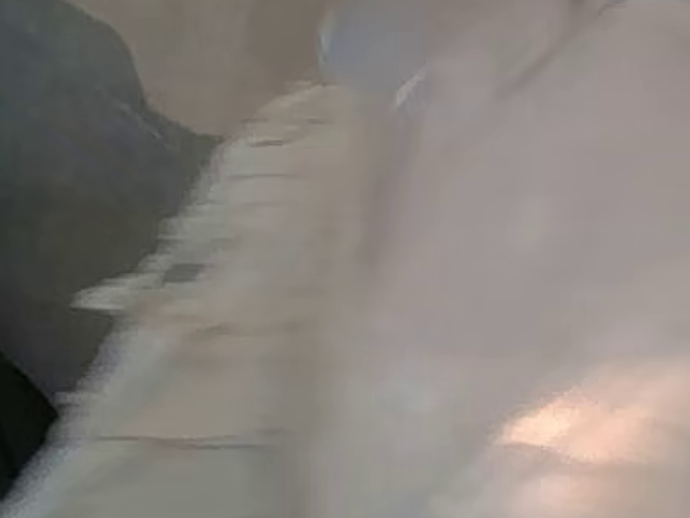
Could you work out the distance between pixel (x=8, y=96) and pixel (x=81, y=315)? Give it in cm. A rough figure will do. The distance from pixel (x=8, y=96) to pixel (x=81, y=315) is 13 cm.
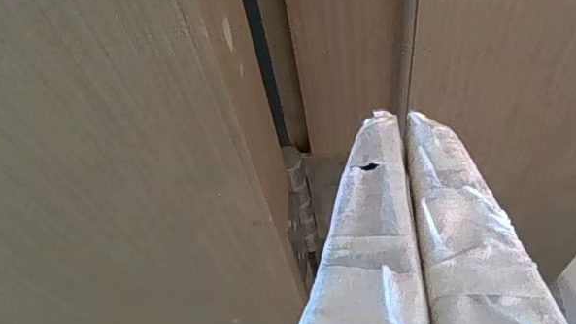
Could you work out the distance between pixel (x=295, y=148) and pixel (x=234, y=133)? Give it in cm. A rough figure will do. The distance from pixel (x=295, y=148) to pixel (x=234, y=133) is 16 cm.
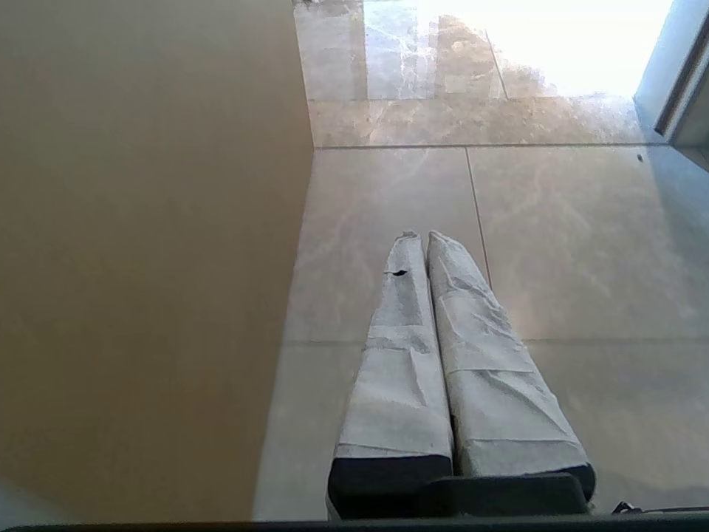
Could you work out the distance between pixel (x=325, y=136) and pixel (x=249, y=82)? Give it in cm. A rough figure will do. The distance from pixel (x=325, y=136) to pixel (x=249, y=82) is 62 cm.
